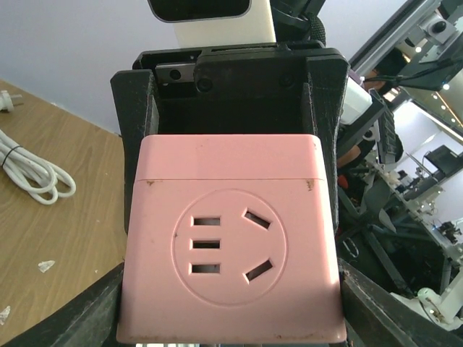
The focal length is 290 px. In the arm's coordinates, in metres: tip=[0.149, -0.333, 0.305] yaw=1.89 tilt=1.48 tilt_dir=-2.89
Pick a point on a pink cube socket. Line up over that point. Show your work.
Pink cube socket: pixel (232, 264)
Where the gripper would land: (232, 278)
Error right in the image: about -0.012 m
Error up in the image: about -0.012 m, after correcting for the viewing angle (in raw pixels, the point is above the landing spot)
Image right, in the arm's axes = (cos(yaw), sin(yaw)) = (cos(1.89), sin(1.89)) = (-0.314, 0.949)
Image up, in the arm's axes = (-sin(yaw), cos(yaw)) = (-0.949, -0.314)
Move = error right * image right + error up * image up = -0.012 * (-0.314, 0.949) + (-0.012) * (-0.949, -0.314) = (0.015, -0.008) m
New position = tip + move = (0.149, -0.333) + (0.015, -0.008) = (0.164, -0.341) m
Length of the move = sqrt(0.015^2 + (-0.008)^2) = 0.017 m
Lined up before moving (within 0.02 m)? 0.017 < 0.02, so yes
